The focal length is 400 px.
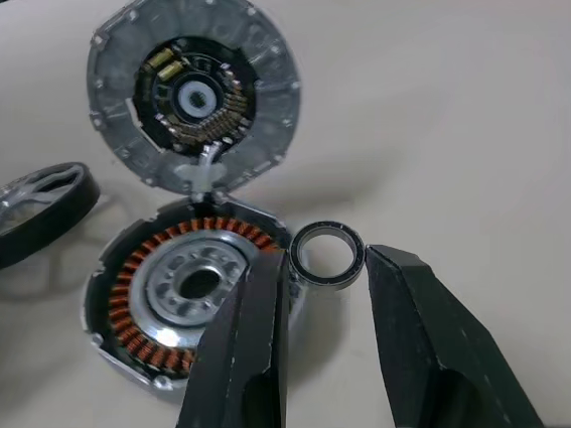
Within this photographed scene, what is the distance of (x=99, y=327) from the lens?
15.5 cm

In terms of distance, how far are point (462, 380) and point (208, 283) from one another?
12.4 centimetres

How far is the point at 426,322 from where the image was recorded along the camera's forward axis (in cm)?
6.9

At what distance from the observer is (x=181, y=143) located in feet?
0.600

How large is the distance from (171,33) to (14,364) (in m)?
0.158

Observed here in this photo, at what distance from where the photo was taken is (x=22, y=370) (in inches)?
6.74

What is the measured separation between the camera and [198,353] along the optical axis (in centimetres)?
6.6

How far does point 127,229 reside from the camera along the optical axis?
18.4 centimetres

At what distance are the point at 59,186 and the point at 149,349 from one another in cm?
12.4

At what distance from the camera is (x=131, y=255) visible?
0.181 metres

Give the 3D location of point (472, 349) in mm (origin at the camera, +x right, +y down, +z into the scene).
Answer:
(31, 22, 65)

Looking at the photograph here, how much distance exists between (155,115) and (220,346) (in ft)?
0.447

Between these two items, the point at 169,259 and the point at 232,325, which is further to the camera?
the point at 169,259

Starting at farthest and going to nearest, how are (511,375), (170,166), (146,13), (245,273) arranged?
(170,166), (146,13), (245,273), (511,375)

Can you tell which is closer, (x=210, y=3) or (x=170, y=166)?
(x=210, y=3)

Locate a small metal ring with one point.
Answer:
(326, 255)

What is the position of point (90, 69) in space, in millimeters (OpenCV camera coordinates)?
(-80, -59, 161)

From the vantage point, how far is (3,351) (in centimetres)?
17.7
